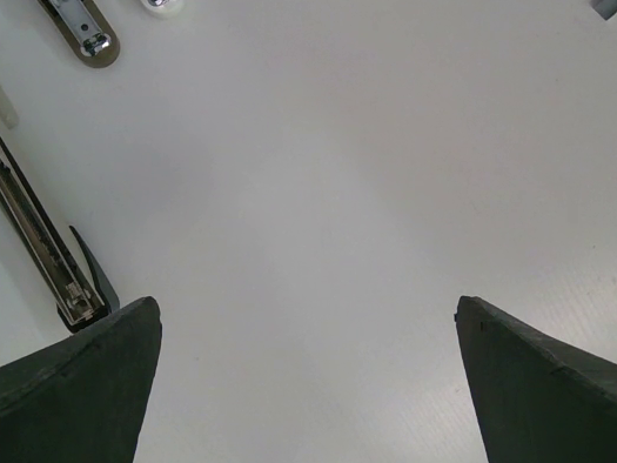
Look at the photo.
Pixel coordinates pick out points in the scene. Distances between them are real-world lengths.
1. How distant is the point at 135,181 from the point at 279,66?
11.8 centimeters
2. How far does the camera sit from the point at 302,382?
32.0 centimeters
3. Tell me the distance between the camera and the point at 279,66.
33.3 centimeters
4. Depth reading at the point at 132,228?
32.0 centimeters
